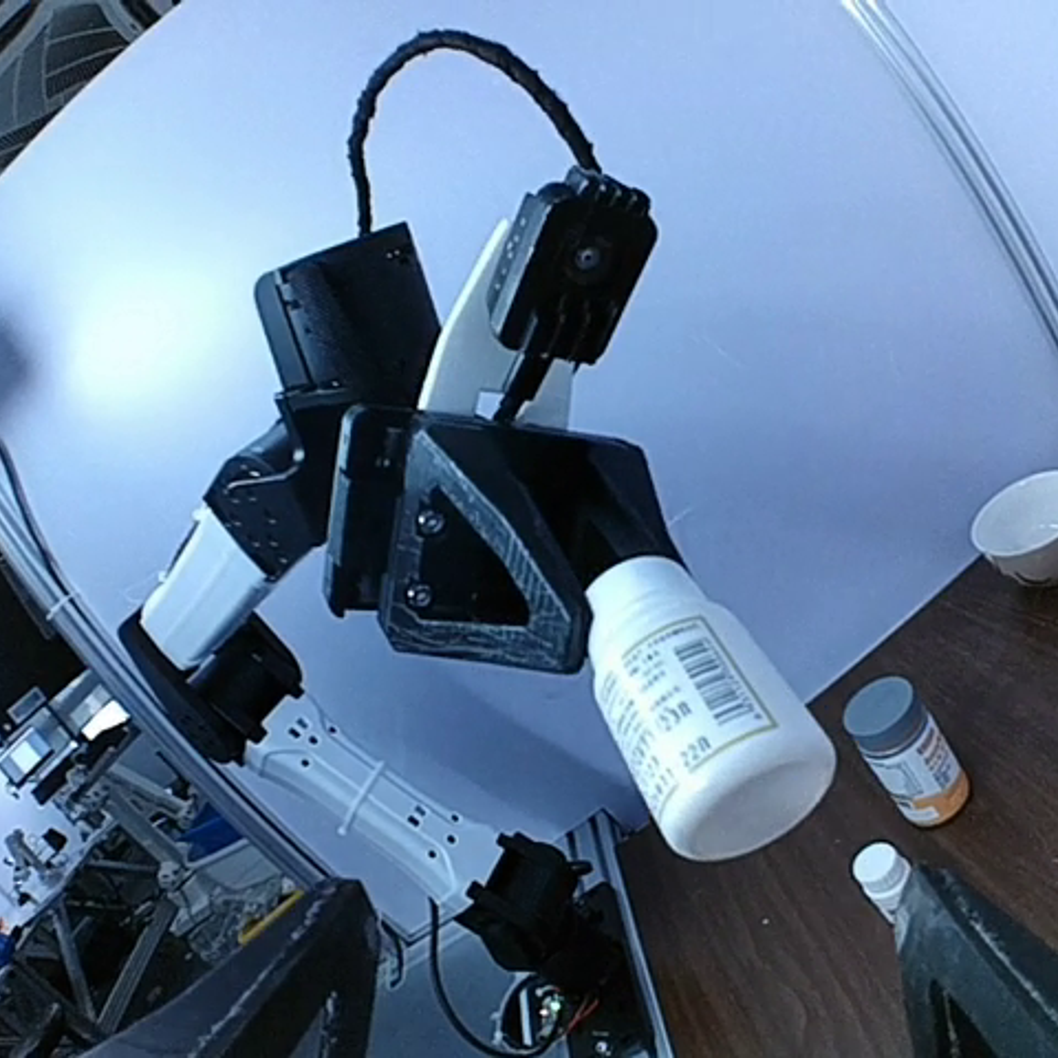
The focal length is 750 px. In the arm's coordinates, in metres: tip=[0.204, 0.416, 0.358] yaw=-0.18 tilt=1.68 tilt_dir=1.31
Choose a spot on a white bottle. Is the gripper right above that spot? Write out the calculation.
White bottle: pixel (728, 754)
Spot straight below the gripper: below the image
Gap right in the image ≈ 0.019 m
Gap up in the image ≈ 0.026 m
Image right, in the arm's axes = (cos(yaw), sin(yaw)) = (cos(-0.18), sin(-0.18)) = (0.984, -0.179)
Image up, in the arm's axes = (-sin(yaw), cos(yaw)) = (0.179, 0.984)
Move = gap right × image right + gap up × image up = 0.019 × (0.984, -0.179) + 0.026 × (0.179, 0.984) = (0.023, 0.022) m
New position = tip + move = (0.204, 0.416) + (0.023, 0.022) = (0.227, 0.438) m
Length of the move = √(0.023² + 0.022²) = 0.032 m
Lined up (within 0.02 m)? 0.032 ≥ 0.02, so no
